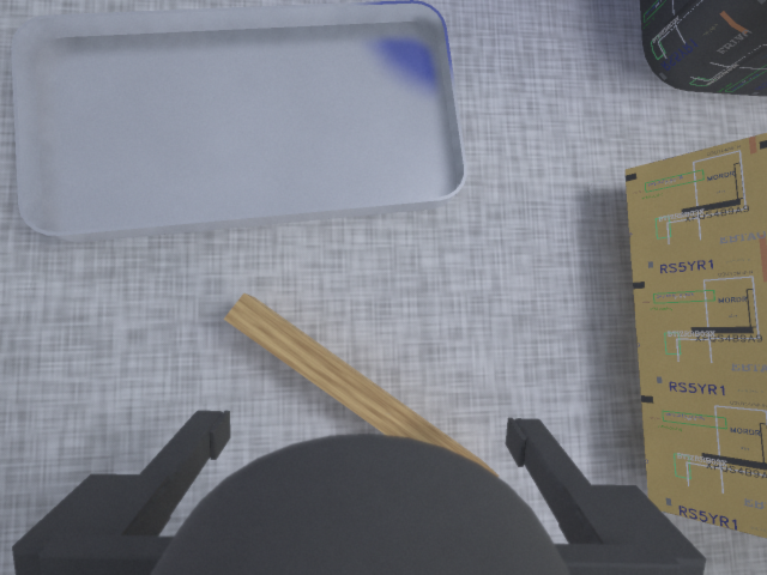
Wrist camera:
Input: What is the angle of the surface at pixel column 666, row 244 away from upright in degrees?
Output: 37 deg
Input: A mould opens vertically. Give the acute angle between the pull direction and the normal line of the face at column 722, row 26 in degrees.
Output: 90 deg
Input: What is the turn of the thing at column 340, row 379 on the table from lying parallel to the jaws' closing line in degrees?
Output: 34 deg
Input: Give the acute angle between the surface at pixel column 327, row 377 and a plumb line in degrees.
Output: 90 deg
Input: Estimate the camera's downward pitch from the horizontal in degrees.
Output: 82 deg
